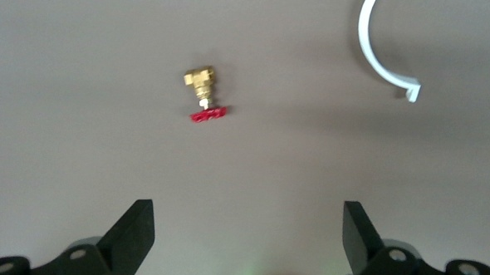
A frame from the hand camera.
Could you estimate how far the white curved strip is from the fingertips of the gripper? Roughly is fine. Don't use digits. Three hundred thirty-one millimetres
